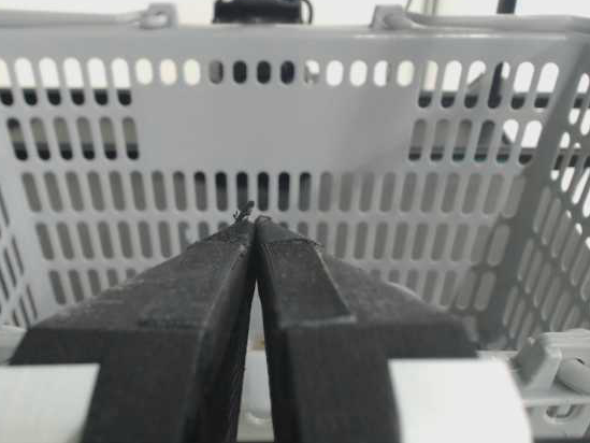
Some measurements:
more distant of point 451,4 / point 485,277 = point 451,4
est. distance the basket wall at 292,167 to point 61,40 (mm) = 167
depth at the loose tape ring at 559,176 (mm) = No loose tape ring in view.
